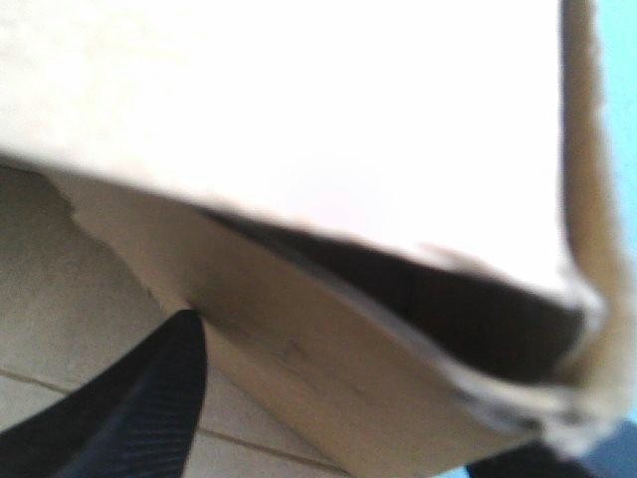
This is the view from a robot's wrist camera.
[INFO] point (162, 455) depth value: 94mm.
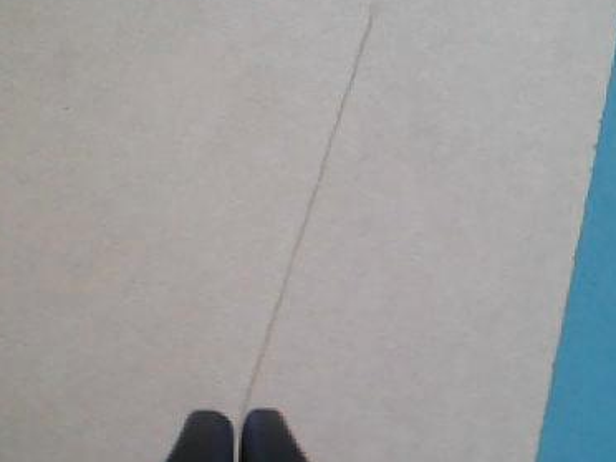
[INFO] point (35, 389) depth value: 258mm.
